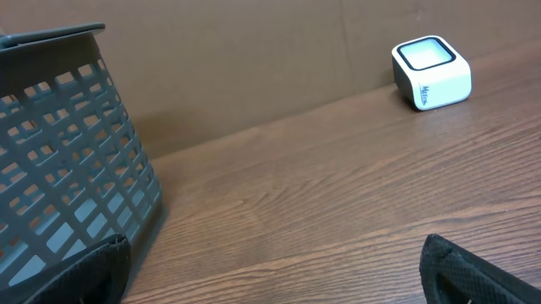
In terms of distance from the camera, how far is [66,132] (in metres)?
0.27

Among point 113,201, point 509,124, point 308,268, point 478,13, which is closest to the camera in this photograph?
point 308,268

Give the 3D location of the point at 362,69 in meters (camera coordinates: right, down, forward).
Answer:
(0.191, -0.179, 0.588)

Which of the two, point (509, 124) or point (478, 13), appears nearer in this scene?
point (509, 124)

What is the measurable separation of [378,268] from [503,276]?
0.21 metres

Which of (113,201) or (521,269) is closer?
(521,269)

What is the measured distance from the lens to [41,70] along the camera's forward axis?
9.89 inches

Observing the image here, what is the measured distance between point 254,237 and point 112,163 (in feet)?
0.63

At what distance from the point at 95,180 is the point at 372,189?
32.2cm

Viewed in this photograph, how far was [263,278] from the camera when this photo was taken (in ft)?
0.94

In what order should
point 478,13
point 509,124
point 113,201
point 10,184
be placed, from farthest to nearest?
point 478,13 > point 509,124 > point 113,201 > point 10,184

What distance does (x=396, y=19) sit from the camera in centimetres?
54.2

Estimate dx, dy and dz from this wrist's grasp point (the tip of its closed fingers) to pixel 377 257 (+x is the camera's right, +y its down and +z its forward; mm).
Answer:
(103, 68, 172)

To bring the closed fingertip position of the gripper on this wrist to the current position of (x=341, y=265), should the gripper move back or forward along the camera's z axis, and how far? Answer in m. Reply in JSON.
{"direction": "forward", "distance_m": 0.177}

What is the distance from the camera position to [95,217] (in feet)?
0.93

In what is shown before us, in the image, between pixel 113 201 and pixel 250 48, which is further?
pixel 250 48

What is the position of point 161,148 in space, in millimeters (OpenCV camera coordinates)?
(-271, -11, 670)

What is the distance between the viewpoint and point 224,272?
310 millimetres

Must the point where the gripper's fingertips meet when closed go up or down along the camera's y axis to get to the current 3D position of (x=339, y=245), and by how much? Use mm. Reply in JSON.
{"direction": "down", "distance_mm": 65}

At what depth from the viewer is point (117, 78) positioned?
0.59m

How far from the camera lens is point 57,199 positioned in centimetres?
24.8

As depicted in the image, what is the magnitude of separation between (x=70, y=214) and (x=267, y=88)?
0.44 m

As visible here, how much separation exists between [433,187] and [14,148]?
410 millimetres

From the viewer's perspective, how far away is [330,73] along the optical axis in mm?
592

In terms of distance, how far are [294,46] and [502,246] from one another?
470 mm

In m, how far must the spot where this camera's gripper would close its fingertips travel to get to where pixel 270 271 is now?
0.22

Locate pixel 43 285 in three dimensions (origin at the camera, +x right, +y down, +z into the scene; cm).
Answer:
(-5.1, 2.9, 6.0)
